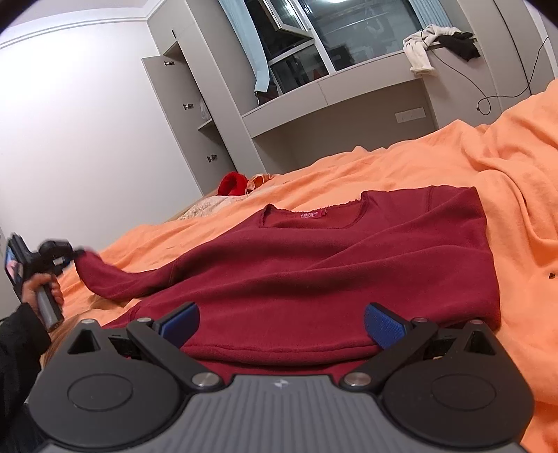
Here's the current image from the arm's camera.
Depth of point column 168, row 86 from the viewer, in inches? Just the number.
74.6
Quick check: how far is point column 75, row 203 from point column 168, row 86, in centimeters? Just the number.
134.0
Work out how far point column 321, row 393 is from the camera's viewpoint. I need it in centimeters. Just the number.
5.5
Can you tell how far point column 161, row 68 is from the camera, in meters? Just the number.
1.822
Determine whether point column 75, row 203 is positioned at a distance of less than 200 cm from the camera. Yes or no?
Yes
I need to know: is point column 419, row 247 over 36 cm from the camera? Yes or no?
No
